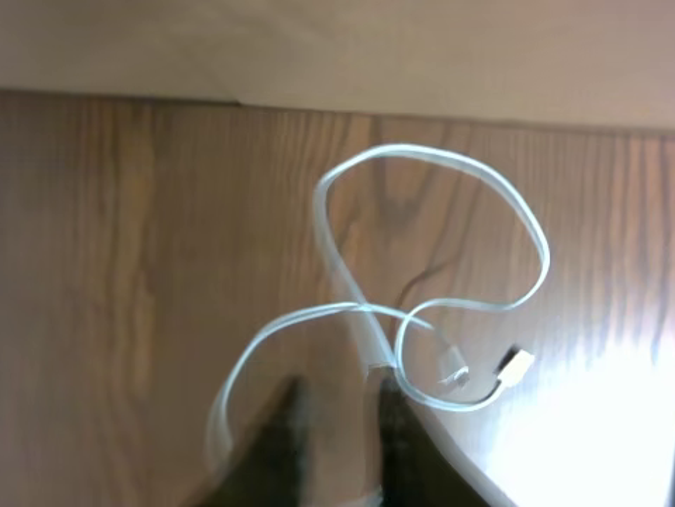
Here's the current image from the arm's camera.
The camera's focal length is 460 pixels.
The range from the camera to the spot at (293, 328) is 402mm.
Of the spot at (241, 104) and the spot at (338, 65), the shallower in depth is the spot at (338, 65).
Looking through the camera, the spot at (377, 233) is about 392mm away.
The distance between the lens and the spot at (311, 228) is 399mm.
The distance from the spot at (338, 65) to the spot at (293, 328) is 221mm.
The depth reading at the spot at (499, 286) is 380mm.
